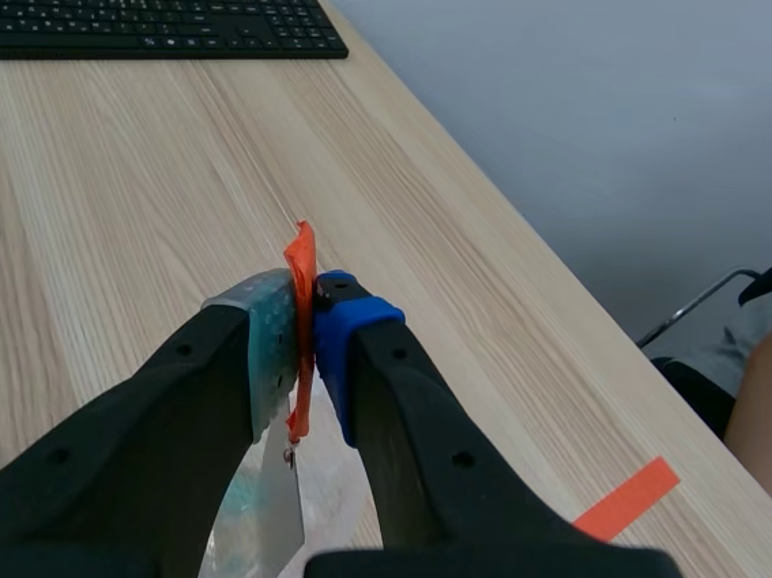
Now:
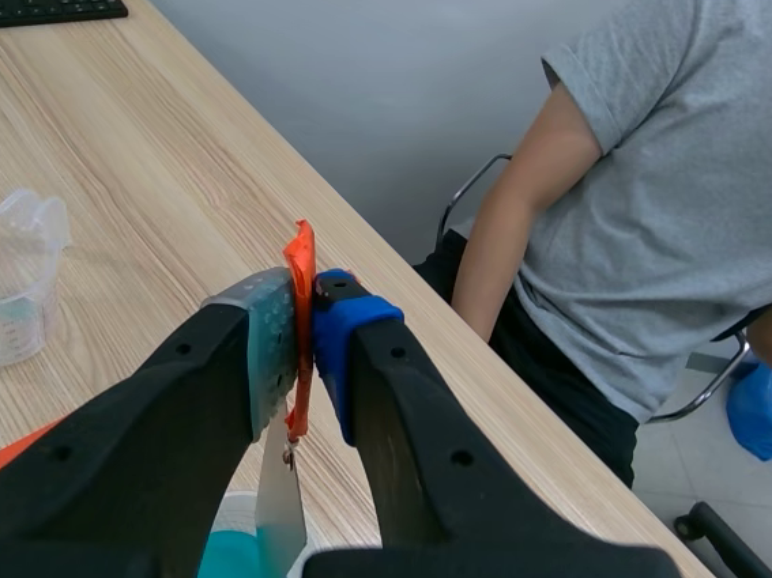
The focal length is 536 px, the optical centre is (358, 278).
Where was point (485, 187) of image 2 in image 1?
[710, 302]
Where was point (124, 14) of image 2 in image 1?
[344, 55]
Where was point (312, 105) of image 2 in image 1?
[510, 178]
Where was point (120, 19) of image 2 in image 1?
[339, 61]
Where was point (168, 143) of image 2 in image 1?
[409, 231]
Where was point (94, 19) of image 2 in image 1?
[311, 58]
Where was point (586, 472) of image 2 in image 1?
out of view
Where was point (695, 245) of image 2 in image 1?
out of view
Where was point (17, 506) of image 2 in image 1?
on the gripper
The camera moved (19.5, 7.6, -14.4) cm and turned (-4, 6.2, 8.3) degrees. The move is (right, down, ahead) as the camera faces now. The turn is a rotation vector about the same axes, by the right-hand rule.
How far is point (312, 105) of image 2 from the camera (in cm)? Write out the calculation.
In image 1: (510, 178)
Lens distortion: small
With the camera's turn undone = (510, 178) rotated by (4, -6.2, -8.3) degrees = (433, 125)
Disparity in x = 433 - 312 = 121 px
Pixels from centre = 433 - 358 = 75 px
Depth = (focal length · move right - pixels from centre · move ahead) / disparity = (536 · 19.5 - 75 · (-14.4)) / 121 = (10452 - (-1080)) / 121 = 11532 / 121 = 95.3 cm
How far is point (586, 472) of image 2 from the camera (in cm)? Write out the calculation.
In image 1: out of view, so can't triangulate
Depth by eye ≈ 47.9 cm
